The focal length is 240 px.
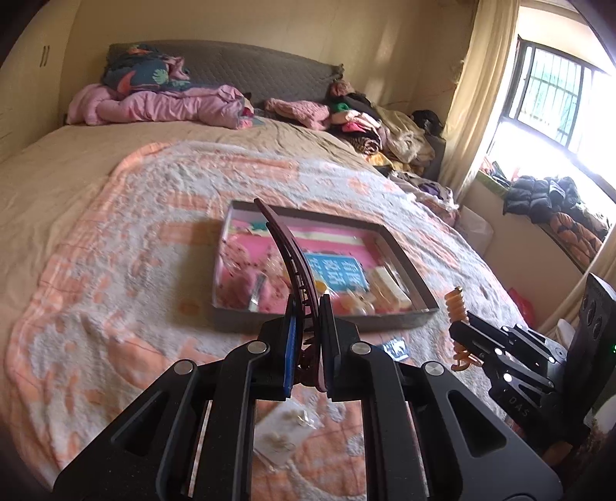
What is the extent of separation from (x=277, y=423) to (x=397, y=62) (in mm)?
2887

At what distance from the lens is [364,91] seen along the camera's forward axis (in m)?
2.034

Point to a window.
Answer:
[554,103]

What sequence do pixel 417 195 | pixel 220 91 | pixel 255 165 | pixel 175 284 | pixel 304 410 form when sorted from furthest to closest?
pixel 417 195, pixel 220 91, pixel 255 165, pixel 175 284, pixel 304 410

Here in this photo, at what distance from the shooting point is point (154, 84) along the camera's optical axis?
853 millimetres

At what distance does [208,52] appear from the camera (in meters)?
1.330

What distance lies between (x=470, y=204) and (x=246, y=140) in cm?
170.6

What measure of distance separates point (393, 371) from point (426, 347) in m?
0.283

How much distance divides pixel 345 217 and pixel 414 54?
2.686 meters

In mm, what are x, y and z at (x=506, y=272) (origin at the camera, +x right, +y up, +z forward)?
(1407, -193, 1231)

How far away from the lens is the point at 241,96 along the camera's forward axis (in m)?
1.047

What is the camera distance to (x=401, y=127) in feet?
5.321

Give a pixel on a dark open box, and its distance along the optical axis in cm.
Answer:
(227, 313), 21.1 cm

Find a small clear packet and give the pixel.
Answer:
(285,428)

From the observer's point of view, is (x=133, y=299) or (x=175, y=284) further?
(x=175, y=284)

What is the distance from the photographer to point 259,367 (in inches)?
2.71

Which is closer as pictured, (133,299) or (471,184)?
(133,299)

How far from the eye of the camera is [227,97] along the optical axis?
3.313 ft

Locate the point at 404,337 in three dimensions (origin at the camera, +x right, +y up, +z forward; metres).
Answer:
(0.133, -0.126, 0.290)

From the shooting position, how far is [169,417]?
0.132ft

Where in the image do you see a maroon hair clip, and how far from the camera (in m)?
[287,246], 0.111 m
